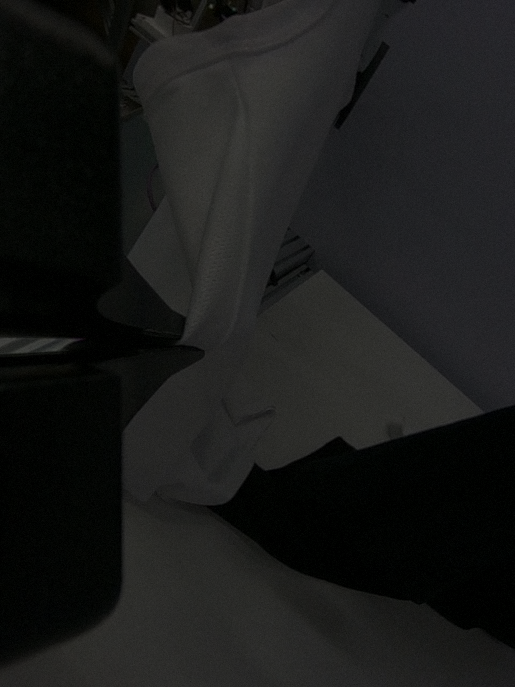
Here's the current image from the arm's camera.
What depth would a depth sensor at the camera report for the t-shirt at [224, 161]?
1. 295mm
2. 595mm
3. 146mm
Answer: 3
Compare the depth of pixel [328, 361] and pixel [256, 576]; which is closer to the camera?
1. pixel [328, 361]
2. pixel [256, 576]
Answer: 2
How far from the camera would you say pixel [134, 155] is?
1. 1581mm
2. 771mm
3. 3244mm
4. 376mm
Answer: 2
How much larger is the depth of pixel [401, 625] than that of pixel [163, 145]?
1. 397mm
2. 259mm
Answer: 2
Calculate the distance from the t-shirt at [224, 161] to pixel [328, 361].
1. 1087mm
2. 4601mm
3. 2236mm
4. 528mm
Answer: 4
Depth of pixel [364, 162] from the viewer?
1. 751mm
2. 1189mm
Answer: 1
